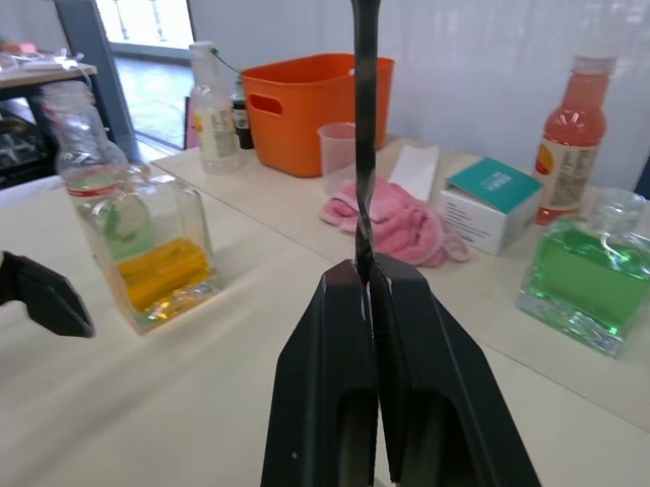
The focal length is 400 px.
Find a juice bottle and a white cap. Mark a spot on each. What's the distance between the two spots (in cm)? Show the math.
Juice bottle: pixel (574, 129), depth: about 43.2 cm
White cap: pixel (585, 63), depth: about 41.5 cm
Offset across the image: about 6.5 cm
Depth offset = 43.2 - 41.5 = 1.7 cm
Straight-line distance = sqrt(offset across the image^2 + depth offset^2) = sqrt(6.5^2 + 1.7^2) = 6.7 cm
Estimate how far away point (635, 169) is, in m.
0.622
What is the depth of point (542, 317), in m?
0.355
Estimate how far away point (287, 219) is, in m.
0.532
